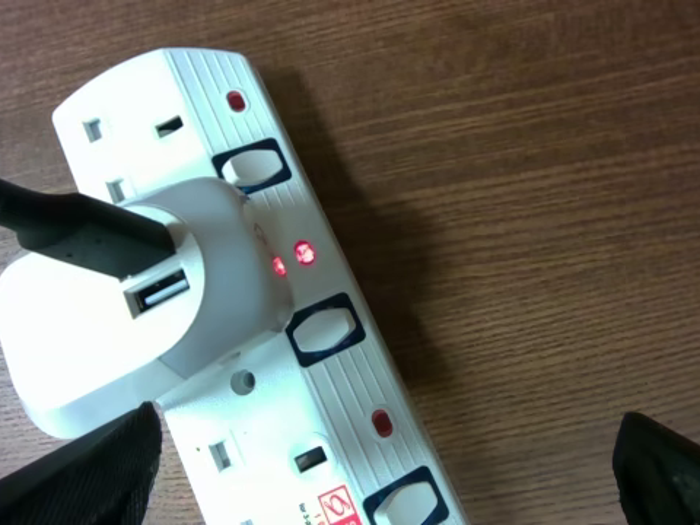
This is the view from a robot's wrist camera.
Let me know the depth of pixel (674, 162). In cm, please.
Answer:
14.4 cm
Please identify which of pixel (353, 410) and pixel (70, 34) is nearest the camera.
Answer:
pixel (353, 410)
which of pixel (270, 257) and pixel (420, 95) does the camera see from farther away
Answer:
pixel (420, 95)
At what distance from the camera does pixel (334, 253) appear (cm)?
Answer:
14.3 cm
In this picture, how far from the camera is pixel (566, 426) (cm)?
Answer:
14.2 cm
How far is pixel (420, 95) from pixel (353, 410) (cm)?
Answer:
10.6 cm
